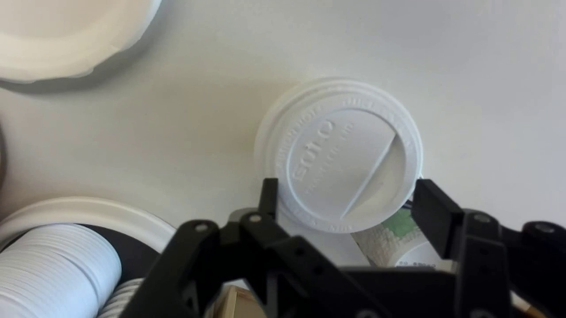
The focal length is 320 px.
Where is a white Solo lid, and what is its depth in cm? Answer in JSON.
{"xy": [338, 145], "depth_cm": 16.5}
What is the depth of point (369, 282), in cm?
9.0
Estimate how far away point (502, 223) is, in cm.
33.8
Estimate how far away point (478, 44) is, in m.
0.27
